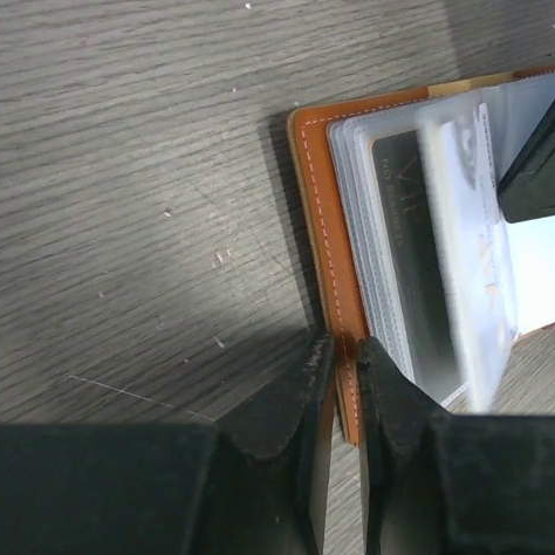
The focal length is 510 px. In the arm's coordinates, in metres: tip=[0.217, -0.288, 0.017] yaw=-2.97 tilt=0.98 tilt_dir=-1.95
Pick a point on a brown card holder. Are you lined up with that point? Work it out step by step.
Brown card holder: pixel (312, 117)
Going straight down, the gripper lands at: (332, 342)
Error right in the image: about -0.012 m
Error up in the image: about 0.063 m
Image right, in the arm's axes = (cos(yaw), sin(yaw)) = (cos(-2.97), sin(-2.97)) = (-0.985, -0.171)
Image up, in the arm's axes = (-sin(yaw), cos(yaw)) = (0.171, -0.985)
Move = error right * image right + error up * image up = -0.012 * (-0.985, -0.171) + 0.063 * (0.171, -0.985) = (0.023, -0.060) m
Target = tip + move = (0.217, -0.288) + (0.023, -0.060) = (0.240, -0.348) m
Length of the move = sqrt(0.023^2 + (-0.060)^2) = 0.064 m
Lined up (within 0.02 m)? 0.064 >= 0.02, so no
